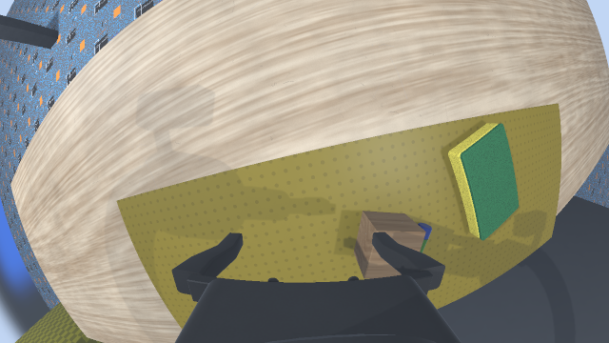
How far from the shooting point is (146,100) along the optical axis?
18.9cm

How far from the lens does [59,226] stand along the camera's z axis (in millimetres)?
220

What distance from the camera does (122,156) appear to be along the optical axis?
200 millimetres

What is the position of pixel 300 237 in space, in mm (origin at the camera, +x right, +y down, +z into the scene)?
(-4, 66, 214)

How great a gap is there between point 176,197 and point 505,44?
452 millimetres

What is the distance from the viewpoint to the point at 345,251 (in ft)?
0.712

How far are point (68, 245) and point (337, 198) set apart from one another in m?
0.481

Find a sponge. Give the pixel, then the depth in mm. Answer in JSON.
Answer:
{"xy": [485, 178], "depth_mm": 176}

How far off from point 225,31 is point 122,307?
1.490ft

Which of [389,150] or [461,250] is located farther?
[461,250]

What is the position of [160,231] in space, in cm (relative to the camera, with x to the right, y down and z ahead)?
(-16.7, 6.9, 21.4)

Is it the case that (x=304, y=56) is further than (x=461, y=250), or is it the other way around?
(x=461, y=250)

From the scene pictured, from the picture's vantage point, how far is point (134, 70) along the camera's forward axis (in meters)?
0.182

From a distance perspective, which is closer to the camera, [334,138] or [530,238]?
[334,138]

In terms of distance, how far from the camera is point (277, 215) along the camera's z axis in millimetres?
210

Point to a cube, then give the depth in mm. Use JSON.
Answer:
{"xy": [395, 230], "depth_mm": 166}

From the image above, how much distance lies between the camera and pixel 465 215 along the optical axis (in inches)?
8.36

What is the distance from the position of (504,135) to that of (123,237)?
0.478m

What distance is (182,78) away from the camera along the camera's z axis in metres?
0.186
